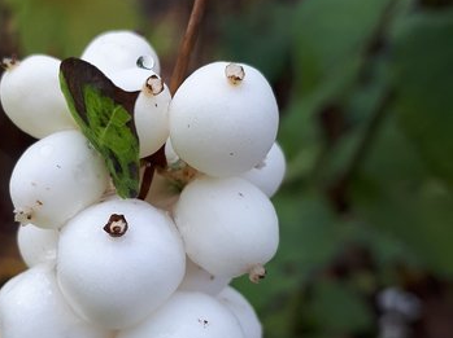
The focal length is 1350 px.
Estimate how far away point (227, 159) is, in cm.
13.2
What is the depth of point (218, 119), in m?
0.128
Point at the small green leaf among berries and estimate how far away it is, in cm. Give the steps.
Pixel: (104, 121)
Endpoints: (73, 57), (136, 196)
Size in pixels = √((136 - 73)² + (196 - 57)²) = 153 px
Physical size ≈ 1.5 cm
Depth = focal length · physical size / size in pixels = 1350 · 1.5 / 153 = 13.2 cm
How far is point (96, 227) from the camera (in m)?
0.132
